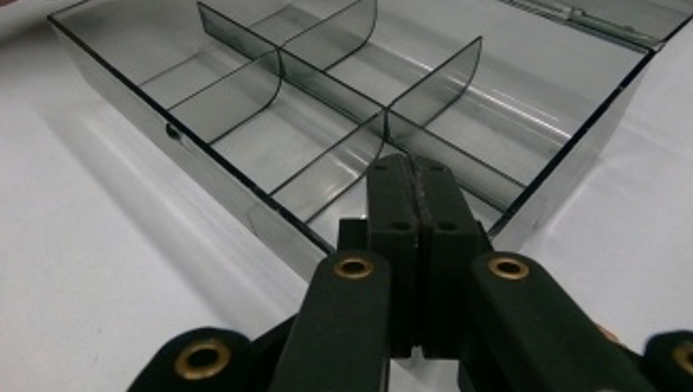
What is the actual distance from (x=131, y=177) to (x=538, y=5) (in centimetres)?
16.5

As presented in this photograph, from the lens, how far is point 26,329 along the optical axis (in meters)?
0.14

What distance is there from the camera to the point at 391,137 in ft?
0.55

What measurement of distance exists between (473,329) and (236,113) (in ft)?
0.48

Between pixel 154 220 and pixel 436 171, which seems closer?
pixel 436 171

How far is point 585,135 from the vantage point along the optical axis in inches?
4.55

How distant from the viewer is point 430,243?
0.247 feet

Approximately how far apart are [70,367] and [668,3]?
314 millimetres

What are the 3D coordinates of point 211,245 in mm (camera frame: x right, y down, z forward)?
(-45, 17, 159)

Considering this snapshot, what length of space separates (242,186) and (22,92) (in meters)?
0.17

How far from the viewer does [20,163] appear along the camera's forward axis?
0.19m

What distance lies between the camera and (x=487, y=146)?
18.0cm

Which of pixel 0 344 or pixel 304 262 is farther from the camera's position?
pixel 0 344

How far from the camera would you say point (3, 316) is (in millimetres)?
149

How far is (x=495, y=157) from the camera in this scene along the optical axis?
6.93 inches

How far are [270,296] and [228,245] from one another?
0.03 meters

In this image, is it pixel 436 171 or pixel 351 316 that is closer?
pixel 351 316

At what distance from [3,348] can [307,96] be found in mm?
135

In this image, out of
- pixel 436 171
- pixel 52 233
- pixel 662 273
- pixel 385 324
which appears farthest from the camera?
pixel 52 233

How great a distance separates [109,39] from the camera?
0.20 m

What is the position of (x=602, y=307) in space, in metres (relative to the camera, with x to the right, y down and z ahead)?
(0.076, 0.033, 0.136)

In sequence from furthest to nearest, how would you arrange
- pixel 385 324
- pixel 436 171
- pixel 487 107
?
pixel 487 107
pixel 436 171
pixel 385 324

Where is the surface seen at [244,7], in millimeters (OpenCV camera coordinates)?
(-52, -96, 233)
